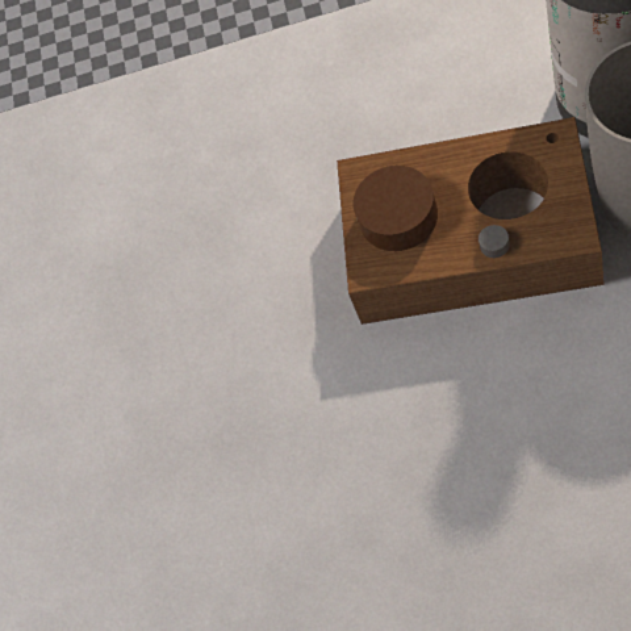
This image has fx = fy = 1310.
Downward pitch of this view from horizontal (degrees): 60
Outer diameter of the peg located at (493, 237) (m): 0.015
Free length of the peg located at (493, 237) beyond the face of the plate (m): 0.008
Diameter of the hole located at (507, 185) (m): 0.043
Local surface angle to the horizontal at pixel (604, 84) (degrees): 90
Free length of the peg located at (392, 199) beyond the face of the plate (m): 0.018
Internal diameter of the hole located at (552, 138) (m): 0.007
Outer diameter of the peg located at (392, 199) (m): 0.043
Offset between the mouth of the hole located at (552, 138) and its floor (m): 0.005
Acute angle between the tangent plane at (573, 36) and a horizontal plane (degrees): 90
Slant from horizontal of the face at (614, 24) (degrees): 90
